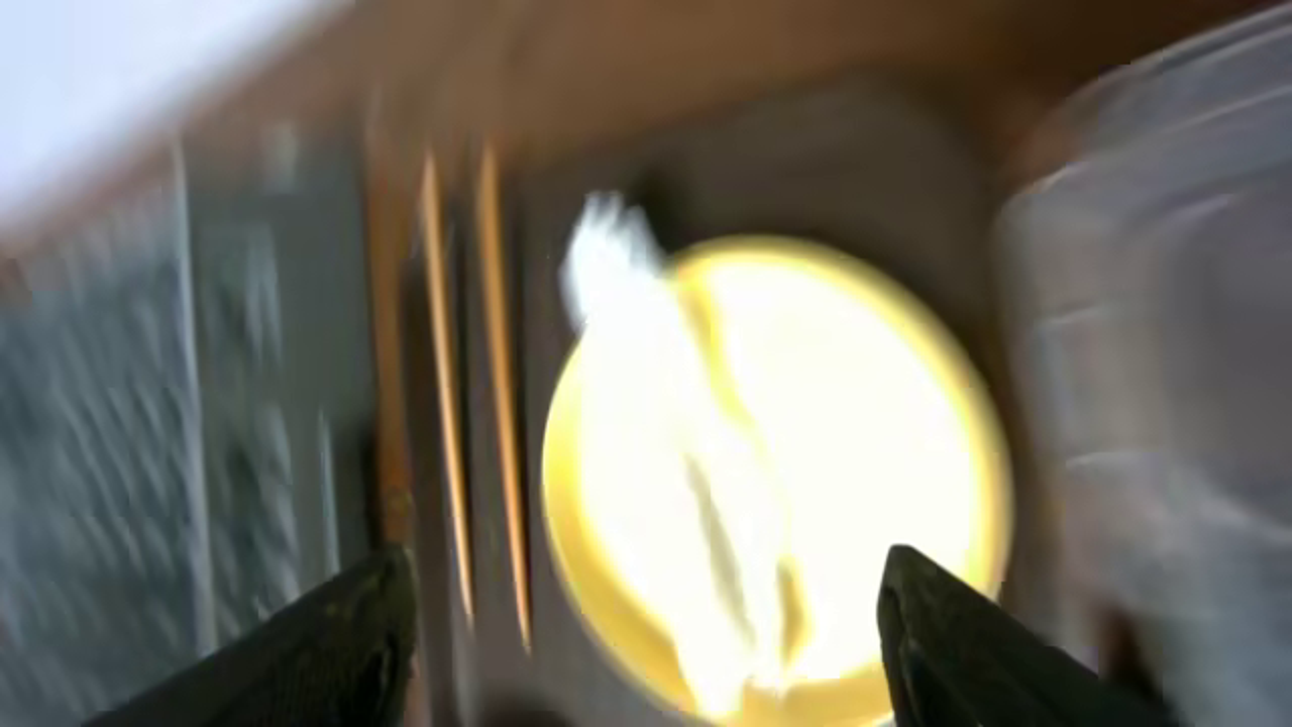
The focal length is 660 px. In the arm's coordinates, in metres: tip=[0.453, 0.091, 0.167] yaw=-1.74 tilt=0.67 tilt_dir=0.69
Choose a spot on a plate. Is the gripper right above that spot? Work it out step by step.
Plate: at (869, 445)
Spot straight below the gripper: (879, 454)
Offset right in the image ≈ -0.003 m
Offset up in the image ≈ 0.002 m
Image right, in the arm's axes = (cos(yaw), sin(yaw)) = (cos(-1.74), sin(-1.74)) = (-0.168, -0.986)
Image up, in the arm's axes = (-sin(yaw), cos(yaw)) = (0.986, -0.168)
Move = offset right × image right + offset up × image up = -0.003 × (-0.168, -0.986) + 0.002 × (0.986, -0.168) = (0.002, 0.003) m
New position = tip + move = (0.453, 0.091) + (0.002, 0.003) = (0.455, 0.094) m
Length of the move = √(0.002² + 0.003²) = 0.004 m
Lined up (within 0.02 m)? 0.004 < 0.02, so yes
